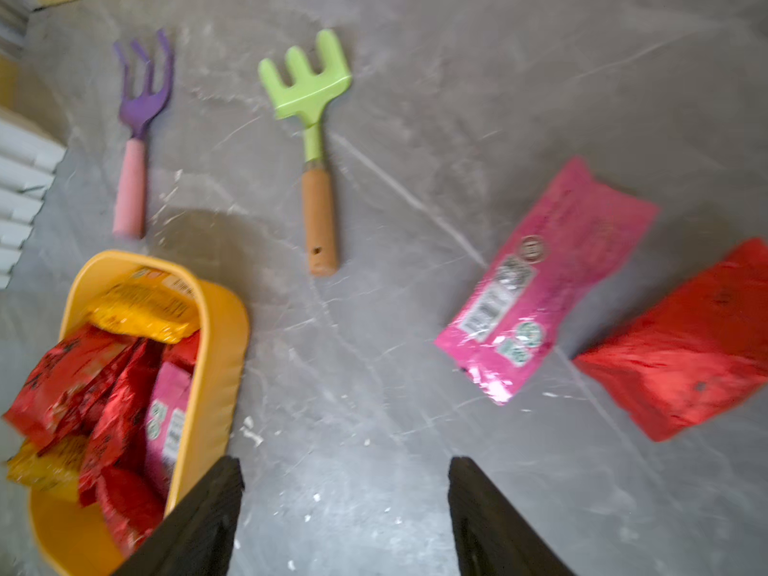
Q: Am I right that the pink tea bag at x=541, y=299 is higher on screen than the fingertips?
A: Yes.
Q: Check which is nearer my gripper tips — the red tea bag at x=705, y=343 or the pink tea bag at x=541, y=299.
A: The pink tea bag.
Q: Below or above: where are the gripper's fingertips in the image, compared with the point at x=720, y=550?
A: Above.
